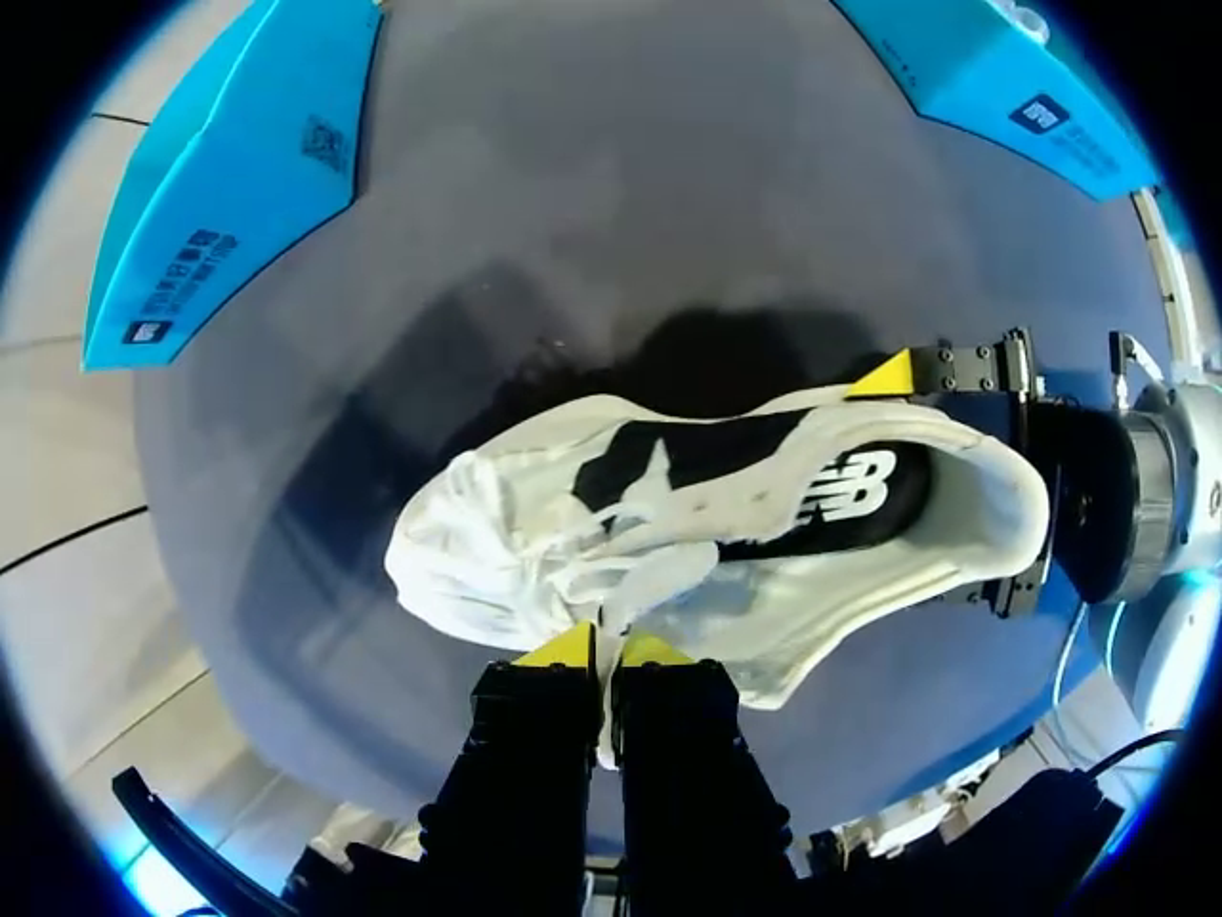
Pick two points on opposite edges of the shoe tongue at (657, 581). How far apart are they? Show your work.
True size ≈ 1.4 cm
Edge pixels: (643, 558), (668, 599)
Size in pixels = √((668 - 643)² + (599 - 558)²) = 48 px
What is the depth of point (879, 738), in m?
0.22
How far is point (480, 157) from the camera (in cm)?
18.1
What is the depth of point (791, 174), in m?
0.16
